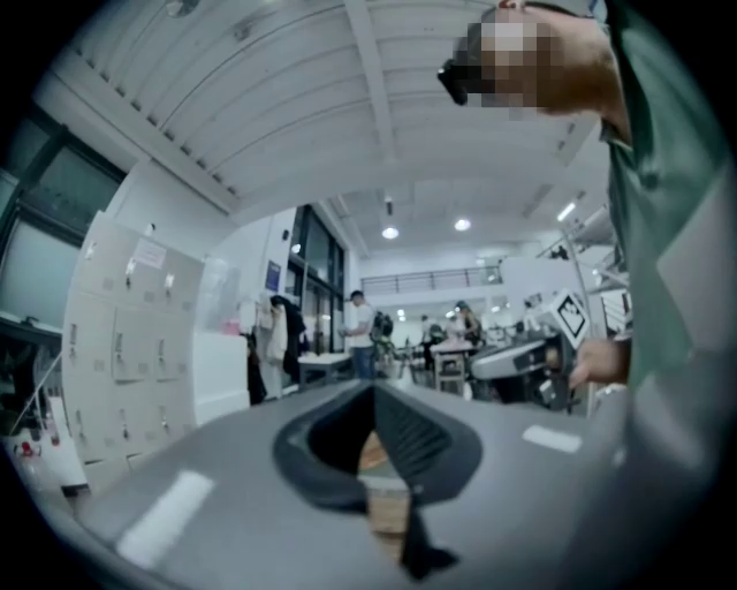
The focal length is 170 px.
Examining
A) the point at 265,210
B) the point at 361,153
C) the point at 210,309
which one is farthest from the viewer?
the point at 265,210

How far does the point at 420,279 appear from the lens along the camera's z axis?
6.174m

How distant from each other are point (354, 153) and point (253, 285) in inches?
75.19

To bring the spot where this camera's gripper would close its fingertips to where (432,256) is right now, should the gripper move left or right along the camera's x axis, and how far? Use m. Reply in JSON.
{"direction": "right", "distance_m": 2.323}

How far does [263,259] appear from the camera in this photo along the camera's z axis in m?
2.189

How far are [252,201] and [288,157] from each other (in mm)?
633

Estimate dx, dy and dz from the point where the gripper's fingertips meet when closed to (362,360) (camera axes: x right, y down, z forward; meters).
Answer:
(-0.114, 0.761, 2.022)

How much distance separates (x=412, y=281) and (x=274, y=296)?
4.984 meters

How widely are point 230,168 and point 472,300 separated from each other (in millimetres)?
6810

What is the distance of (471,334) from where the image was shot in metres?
3.196

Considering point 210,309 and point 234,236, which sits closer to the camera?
point 210,309

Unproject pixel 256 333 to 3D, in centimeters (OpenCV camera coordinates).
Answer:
(-124.6, 40.9, 167.9)

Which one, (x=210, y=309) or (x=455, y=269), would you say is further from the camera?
(x=455, y=269)

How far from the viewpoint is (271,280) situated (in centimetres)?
232.1

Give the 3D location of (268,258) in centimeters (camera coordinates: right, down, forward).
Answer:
(-147.7, -54.6, 229.2)

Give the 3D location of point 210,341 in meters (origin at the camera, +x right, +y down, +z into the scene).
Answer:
(-1.201, 0.342, 1.009)

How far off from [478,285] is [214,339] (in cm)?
687.5

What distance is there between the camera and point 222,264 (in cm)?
122.6

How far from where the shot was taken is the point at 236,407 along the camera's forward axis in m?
1.095

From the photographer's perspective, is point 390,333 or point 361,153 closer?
point 361,153

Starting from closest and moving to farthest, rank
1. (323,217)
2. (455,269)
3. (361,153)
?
(361,153), (323,217), (455,269)

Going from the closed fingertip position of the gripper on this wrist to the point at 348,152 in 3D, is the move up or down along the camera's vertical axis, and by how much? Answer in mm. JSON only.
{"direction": "up", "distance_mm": 1332}

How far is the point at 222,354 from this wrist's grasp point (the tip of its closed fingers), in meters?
1.588

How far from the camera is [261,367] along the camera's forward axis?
1957mm

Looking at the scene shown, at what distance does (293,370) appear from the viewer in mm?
2175

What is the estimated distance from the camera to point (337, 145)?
1216 mm

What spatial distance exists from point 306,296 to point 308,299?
2.34 inches
